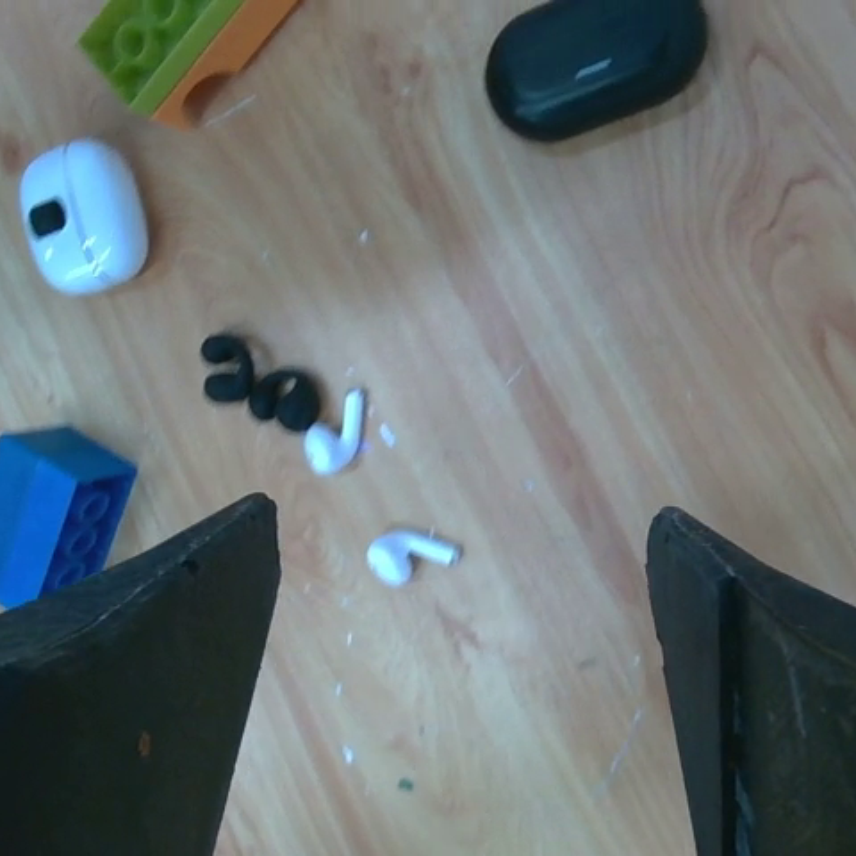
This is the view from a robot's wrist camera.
How wide does the hand have to open to take the white charging case @ (81, 200)? Reply in plain English. -> A grasp on the white charging case @ (81, 200) requires a jaw opening of about 1.7 inches.
From the camera's point of view, is the black charging case @ (591, 57) or the blue brick farther away? Reply in plain English. -> From the camera's viewpoint, the farther of the blue brick and the black charging case @ (591, 57) is the blue brick.
